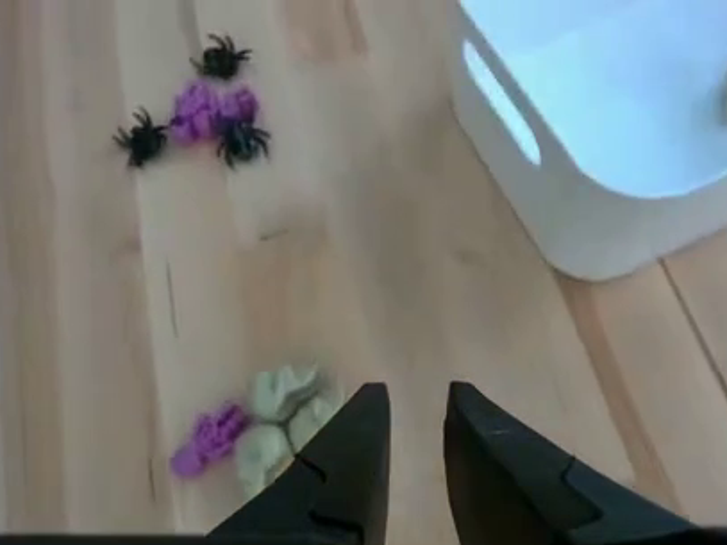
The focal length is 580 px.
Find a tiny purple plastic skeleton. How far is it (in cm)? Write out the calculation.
Position in the image: (218, 429)
Opposite edges: (187, 476), (234, 405)
Span in the image = √((234 - 187)² + (476 - 405)²) = 85 px
Real span ≈ 3.3 cm
Distance from the camera = focal length × real span / span in the image = 580 × 3.3 / 85 = 22.5 cm
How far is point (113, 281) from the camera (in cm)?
27.0
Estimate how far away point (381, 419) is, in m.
0.089
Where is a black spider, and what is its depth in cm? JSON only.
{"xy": [218, 65], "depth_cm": 30.6}
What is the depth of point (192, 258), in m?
0.269
